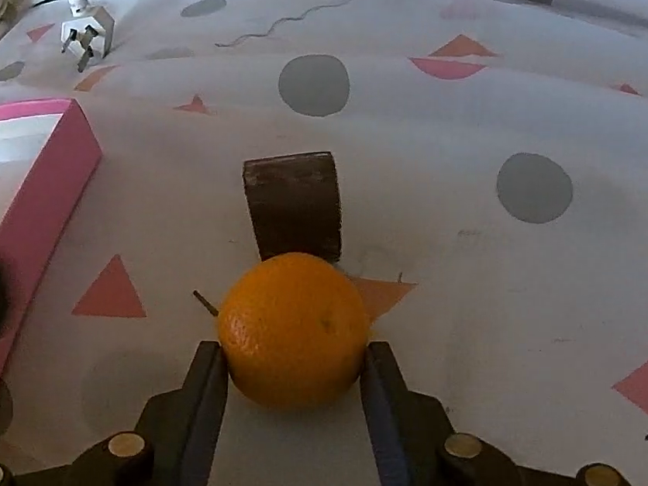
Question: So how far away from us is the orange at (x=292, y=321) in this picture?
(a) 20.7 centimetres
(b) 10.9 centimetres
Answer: b

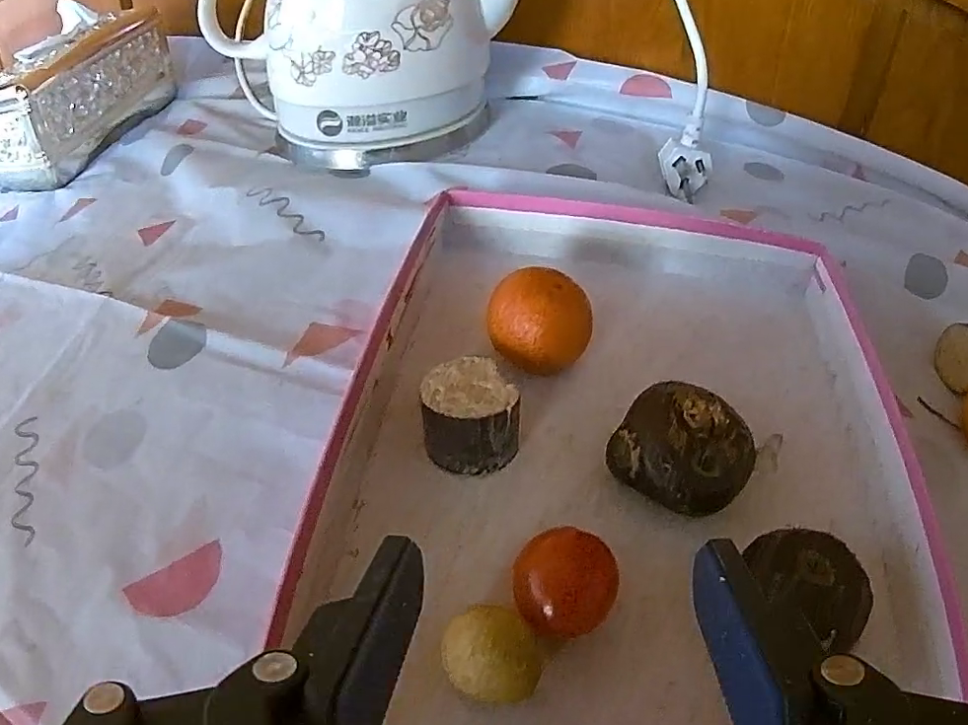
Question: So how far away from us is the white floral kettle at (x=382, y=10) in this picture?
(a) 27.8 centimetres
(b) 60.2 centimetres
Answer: a

